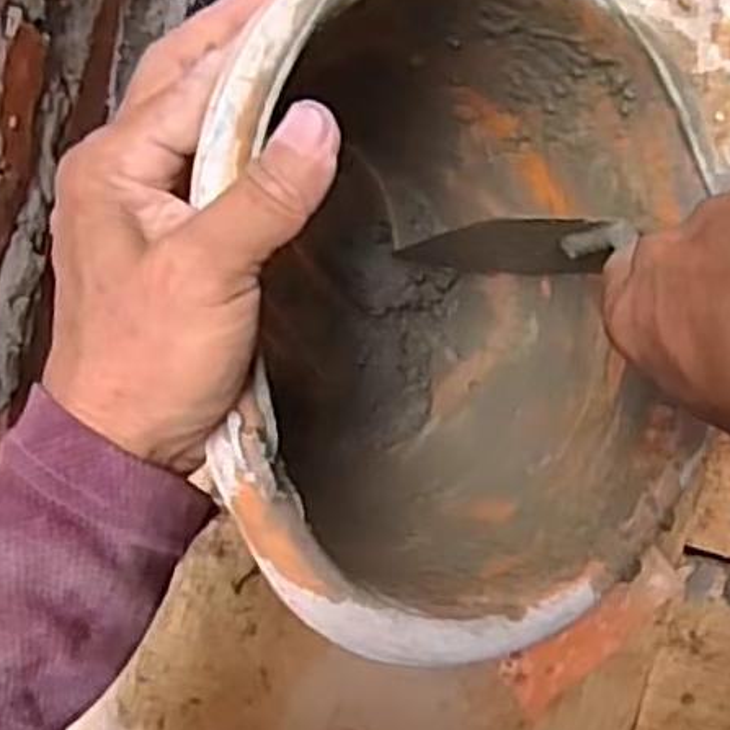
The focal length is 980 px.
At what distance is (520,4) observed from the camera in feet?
1.175

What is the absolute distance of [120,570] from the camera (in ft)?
0.956

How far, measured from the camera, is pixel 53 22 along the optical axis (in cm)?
54.2

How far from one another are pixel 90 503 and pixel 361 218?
0.259m

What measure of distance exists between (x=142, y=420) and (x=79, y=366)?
0.023 metres

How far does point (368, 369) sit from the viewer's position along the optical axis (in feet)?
1.662

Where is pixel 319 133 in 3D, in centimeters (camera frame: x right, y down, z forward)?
(-1.2, -6.5, 27.2)

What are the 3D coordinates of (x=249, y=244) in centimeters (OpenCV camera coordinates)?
(-3.1, -3.3, 27.0)

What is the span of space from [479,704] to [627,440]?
0.594 ft

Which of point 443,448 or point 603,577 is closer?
point 603,577

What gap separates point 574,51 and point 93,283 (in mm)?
217

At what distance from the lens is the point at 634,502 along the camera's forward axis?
41.2cm

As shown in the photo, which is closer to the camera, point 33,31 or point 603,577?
point 603,577

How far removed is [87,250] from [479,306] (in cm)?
26.7

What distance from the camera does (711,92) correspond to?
0.516m

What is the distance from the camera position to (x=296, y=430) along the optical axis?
498 millimetres

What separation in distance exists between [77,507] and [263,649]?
0.289 metres

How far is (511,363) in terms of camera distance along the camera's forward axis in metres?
0.483

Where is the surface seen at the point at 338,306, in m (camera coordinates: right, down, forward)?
(-0.012, -0.030, 0.501)

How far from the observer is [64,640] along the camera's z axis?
0.285m
